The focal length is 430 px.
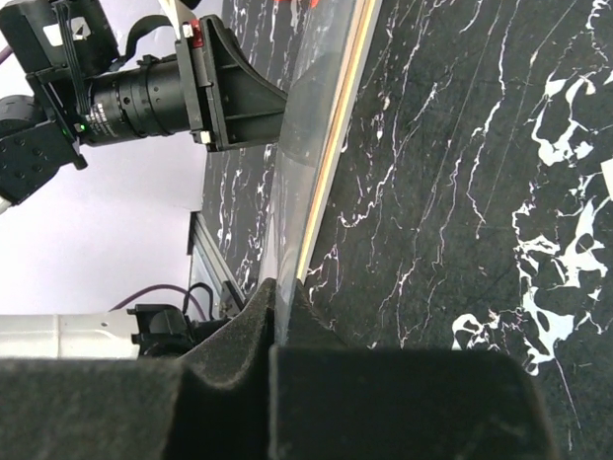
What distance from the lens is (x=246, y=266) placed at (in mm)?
576

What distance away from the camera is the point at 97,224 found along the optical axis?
0.734m

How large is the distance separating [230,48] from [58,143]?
0.497 ft

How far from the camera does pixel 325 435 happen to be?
29 millimetres

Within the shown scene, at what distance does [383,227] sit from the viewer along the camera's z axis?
0.315 m

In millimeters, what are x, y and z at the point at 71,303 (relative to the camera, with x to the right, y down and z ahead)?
(-437, 137, 785)

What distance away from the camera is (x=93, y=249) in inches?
29.61

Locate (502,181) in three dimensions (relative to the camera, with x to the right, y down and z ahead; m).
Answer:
(0.104, -0.026, 0.226)

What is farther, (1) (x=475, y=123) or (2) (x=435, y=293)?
(2) (x=435, y=293)

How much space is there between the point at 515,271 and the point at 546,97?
0.087 m

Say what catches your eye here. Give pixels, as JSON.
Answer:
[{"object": "thin pane", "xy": [302, 154]}]

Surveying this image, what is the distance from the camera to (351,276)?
13.89 inches

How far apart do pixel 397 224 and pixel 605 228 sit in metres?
0.135

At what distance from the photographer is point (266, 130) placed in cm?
34.9

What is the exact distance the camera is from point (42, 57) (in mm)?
311

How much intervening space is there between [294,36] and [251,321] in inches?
15.58

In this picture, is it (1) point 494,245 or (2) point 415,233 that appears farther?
(2) point 415,233

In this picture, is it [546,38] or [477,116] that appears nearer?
[546,38]
